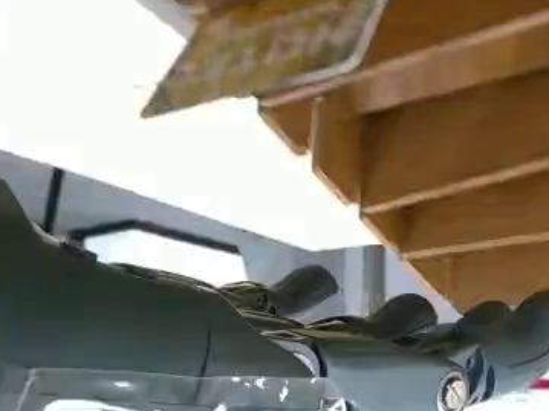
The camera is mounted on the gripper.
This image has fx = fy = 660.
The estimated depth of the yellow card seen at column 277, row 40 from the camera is 5.4 inches.
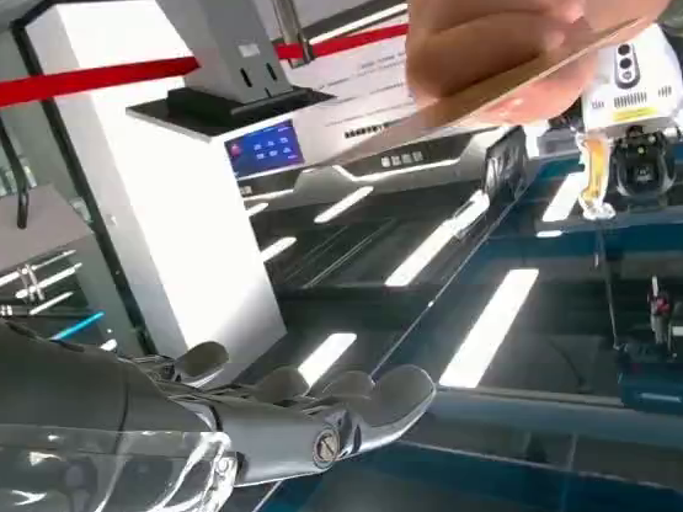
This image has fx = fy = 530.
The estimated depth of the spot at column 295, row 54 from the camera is 75.7 inches.
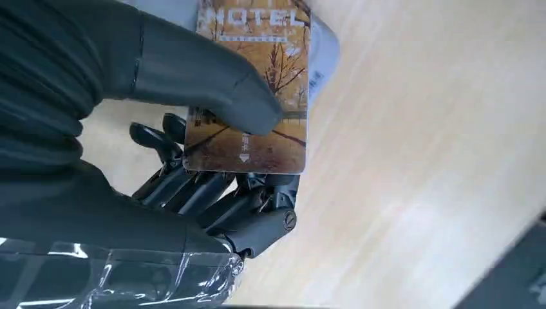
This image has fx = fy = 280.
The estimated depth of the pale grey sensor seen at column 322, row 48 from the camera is 6.1 inches.
